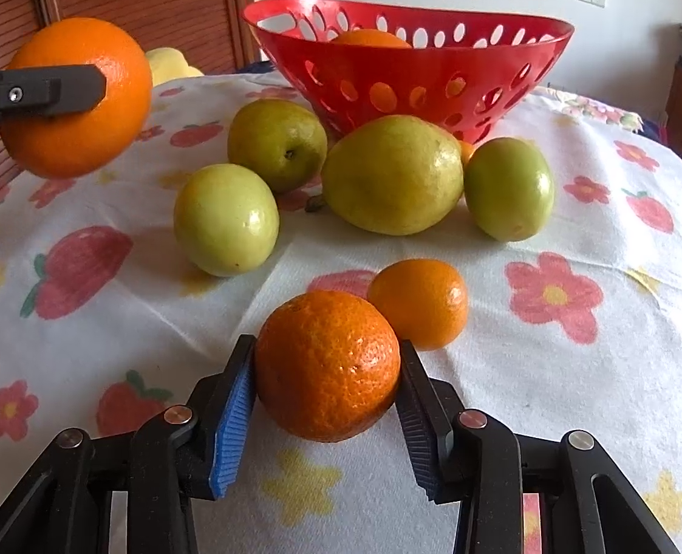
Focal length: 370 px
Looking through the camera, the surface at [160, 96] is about 39.6 cm away.
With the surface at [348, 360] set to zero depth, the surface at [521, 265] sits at 7.8 cm.
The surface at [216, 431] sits 7.4 cm from the camera.
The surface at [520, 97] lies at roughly 19.9 cm from the camera.
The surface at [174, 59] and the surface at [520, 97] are 70.9 cm apart.
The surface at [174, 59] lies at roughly 62.2 cm from the camera.
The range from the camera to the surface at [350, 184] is 16.5 cm.
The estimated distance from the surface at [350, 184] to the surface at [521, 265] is 9.4 cm.
